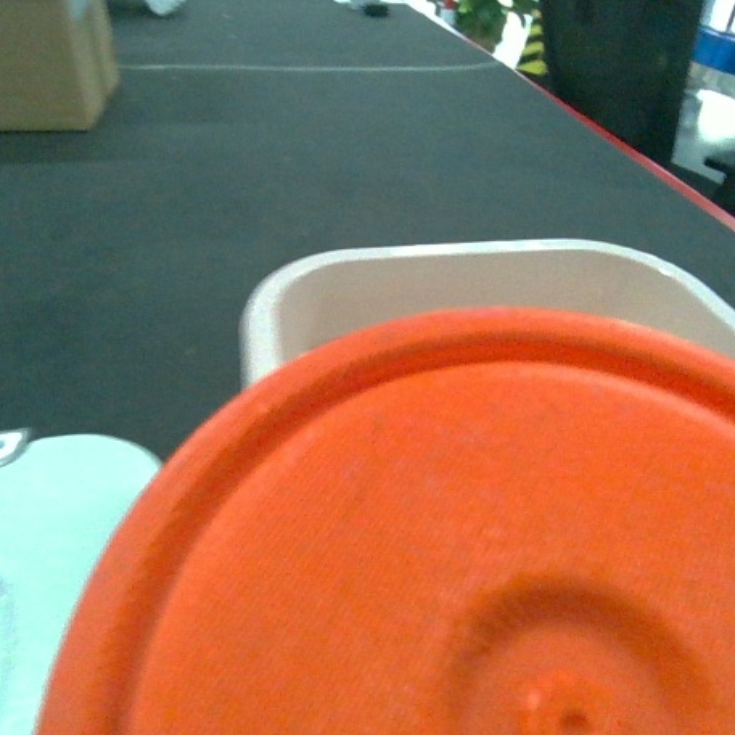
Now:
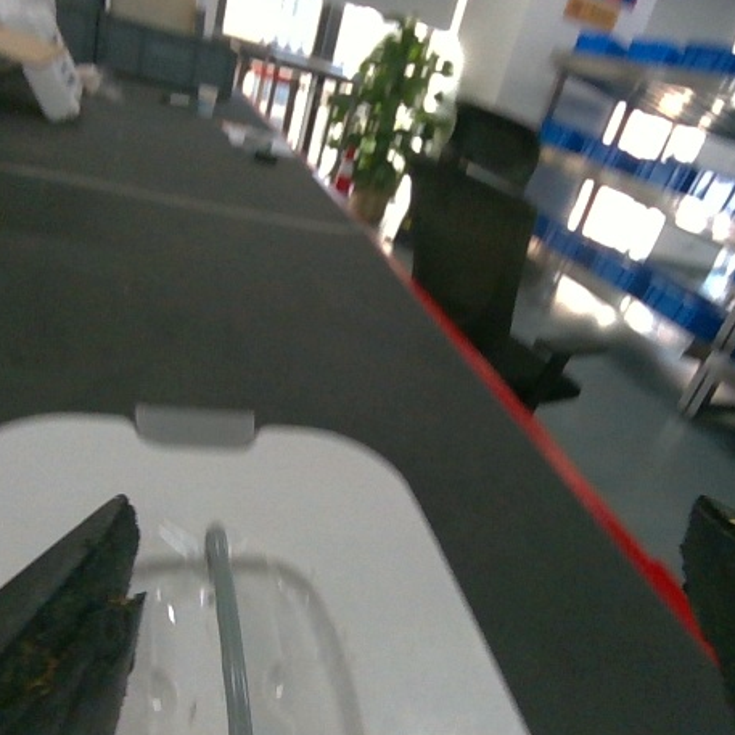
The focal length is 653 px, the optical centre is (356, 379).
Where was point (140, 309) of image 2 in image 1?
[307, 175]
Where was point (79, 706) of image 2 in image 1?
on the gripper
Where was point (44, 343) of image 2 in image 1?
[231, 218]
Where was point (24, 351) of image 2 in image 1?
[217, 228]
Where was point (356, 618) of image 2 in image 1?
hidden
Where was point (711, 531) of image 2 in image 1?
on the gripper
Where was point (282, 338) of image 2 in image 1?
[453, 181]
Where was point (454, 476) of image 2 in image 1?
hidden
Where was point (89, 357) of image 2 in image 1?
[276, 225]
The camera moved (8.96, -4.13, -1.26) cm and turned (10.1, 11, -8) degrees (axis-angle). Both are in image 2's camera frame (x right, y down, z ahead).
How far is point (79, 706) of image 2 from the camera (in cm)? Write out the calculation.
Same point in image 1: it moves with the camera, so can't triangulate
Estimated depth ≈ 7.8 cm
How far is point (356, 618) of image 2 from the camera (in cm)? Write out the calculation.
Same point in image 1: hidden, so can't triangulate
Estimated depth ≈ 28.4 cm
